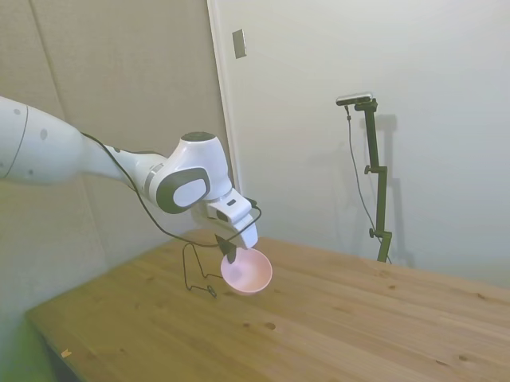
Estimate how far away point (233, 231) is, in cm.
69.0
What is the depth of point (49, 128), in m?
0.422
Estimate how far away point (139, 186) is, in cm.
62.3
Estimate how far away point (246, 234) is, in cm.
66.9
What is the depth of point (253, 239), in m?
0.686
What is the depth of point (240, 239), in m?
0.684
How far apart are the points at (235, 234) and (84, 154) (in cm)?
33.8
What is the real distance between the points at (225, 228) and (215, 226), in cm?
3.8
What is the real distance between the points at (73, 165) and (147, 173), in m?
0.159
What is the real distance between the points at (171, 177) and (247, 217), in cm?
18.8
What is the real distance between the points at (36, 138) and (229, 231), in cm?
40.4
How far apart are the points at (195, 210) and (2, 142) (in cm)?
43.5
